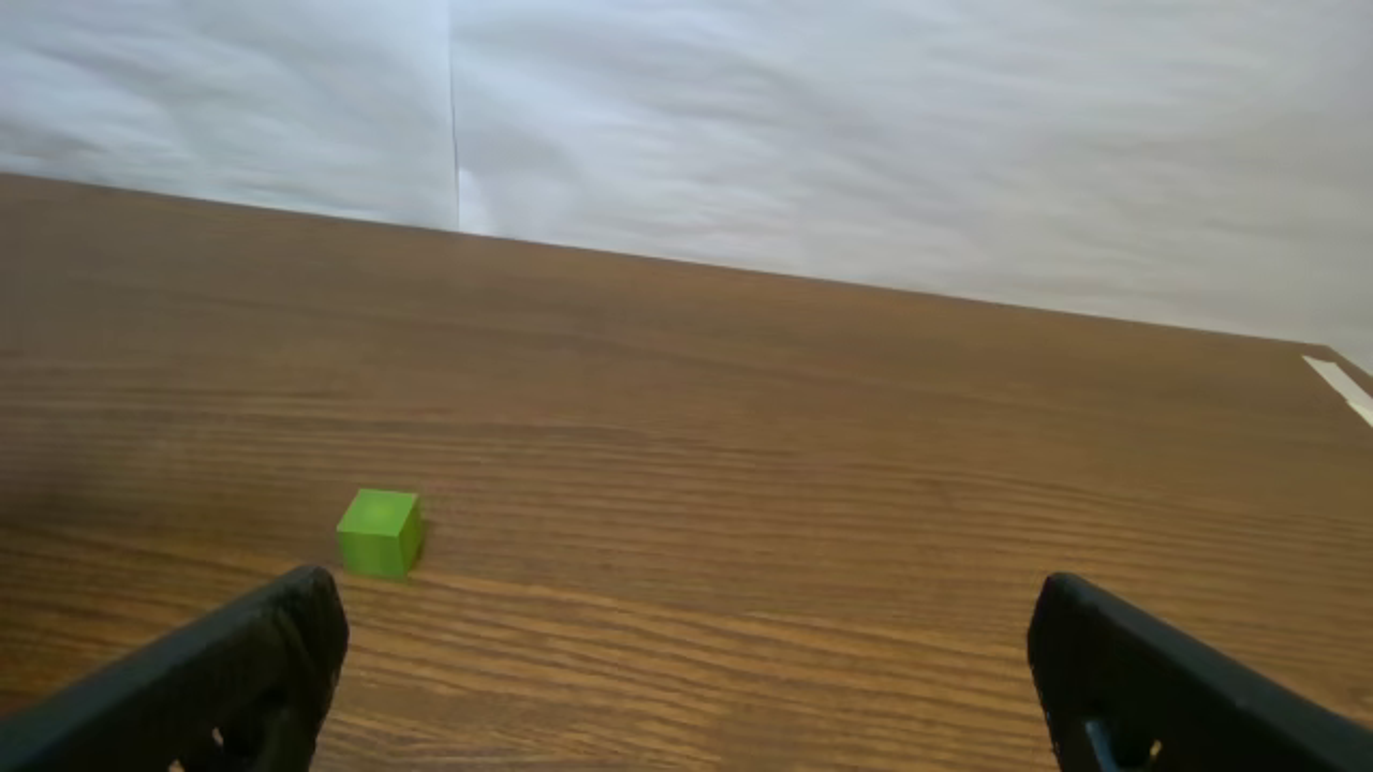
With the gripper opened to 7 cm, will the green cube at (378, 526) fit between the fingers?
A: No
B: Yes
B: Yes
